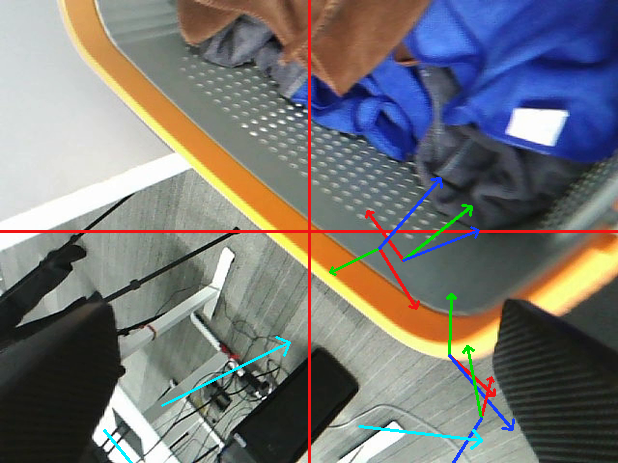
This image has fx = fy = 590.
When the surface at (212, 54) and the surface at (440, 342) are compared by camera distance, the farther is the surface at (212, 54).
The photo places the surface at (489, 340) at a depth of 249 mm.
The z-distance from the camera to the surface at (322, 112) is 364 mm.
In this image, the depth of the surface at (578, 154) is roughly 260 mm.
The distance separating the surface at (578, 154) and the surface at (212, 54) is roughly 242 mm.
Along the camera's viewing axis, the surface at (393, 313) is 269 mm out.
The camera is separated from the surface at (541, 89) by 257 mm.
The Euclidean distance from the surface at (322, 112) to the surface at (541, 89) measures 142 mm.
